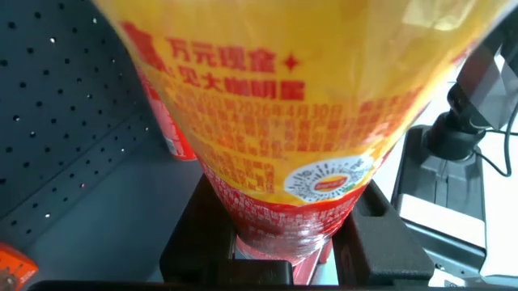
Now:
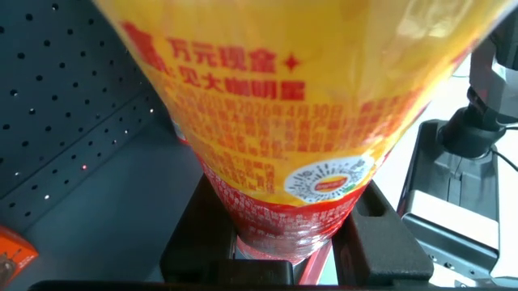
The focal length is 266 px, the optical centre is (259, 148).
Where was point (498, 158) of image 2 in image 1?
[482, 159]
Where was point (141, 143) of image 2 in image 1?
[136, 160]
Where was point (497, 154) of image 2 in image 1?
[480, 156]
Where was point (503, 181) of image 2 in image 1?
[487, 182]
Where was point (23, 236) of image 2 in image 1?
[24, 253]
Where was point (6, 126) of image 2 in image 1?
[8, 149]
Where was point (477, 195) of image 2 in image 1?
[463, 196]
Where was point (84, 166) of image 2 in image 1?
[83, 185]
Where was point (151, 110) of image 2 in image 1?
[146, 128]
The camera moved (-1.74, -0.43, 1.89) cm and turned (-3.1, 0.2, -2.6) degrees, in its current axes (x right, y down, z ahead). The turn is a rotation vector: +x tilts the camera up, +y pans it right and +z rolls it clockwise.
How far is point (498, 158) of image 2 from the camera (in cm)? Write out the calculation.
In image 1: (482, 159)
Lens distortion: small
Corrected for the turn = (482, 159) rotated by (3.1, -0.2, 2.6) degrees = (480, 155)
Disparity in x = 480 - 498 = -18 px
Pixels from centre = 480 - 259 = 221 px
Depth = (focal length × move right - pixels from centre × move ahead) / disparity = (266 × (-1.74) - 221 × 1.89) / (-18) = (-462.84 - 417.69) / (-18) = -880.53 / (-18) = 48.9 cm
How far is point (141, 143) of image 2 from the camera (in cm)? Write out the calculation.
In image 1: (136, 160)
Lens distortion: small
Corrected for the turn = (136, 160) rotated by (3.1, -0.2, 2.6) degrees = (135, 140)
Disparity in x = 135 - 141 = -6 px, too small to triangulate
Estimated depth ≈ 37.8 cm
